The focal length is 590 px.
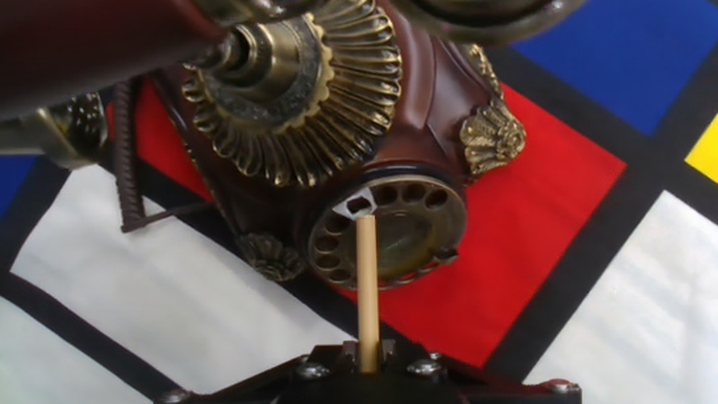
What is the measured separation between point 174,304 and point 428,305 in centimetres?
16.9

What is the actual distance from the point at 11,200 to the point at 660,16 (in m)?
0.429

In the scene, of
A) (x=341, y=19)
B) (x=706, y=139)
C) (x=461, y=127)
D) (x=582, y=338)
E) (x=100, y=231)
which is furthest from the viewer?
(x=100, y=231)

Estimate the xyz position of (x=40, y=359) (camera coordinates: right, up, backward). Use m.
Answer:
(-0.219, -0.108, -0.423)

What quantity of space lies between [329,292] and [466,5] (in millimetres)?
290

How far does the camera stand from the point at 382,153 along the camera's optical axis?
0.273 metres

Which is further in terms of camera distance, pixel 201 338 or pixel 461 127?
pixel 201 338

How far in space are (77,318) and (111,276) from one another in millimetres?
39

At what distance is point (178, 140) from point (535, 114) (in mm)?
227

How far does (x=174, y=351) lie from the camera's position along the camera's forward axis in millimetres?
409

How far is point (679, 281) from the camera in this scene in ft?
1.180

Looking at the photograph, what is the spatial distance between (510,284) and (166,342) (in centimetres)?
23.1

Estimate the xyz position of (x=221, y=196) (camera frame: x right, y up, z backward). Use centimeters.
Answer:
(-7.8, 0.3, -33.9)

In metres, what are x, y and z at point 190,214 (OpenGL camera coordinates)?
(-0.110, -0.008, -0.396)

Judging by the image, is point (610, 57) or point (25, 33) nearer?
point (25, 33)

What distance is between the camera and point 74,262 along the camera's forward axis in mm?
410

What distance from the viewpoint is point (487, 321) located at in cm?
37.9

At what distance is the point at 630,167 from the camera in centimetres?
35.5

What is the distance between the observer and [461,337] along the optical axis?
38.2 cm

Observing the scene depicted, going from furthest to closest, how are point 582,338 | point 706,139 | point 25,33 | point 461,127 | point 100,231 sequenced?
point 100,231 > point 582,338 > point 706,139 > point 461,127 > point 25,33

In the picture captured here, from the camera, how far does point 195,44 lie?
12.3 cm

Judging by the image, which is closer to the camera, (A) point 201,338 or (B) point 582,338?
(B) point 582,338

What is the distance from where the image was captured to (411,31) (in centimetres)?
28.9
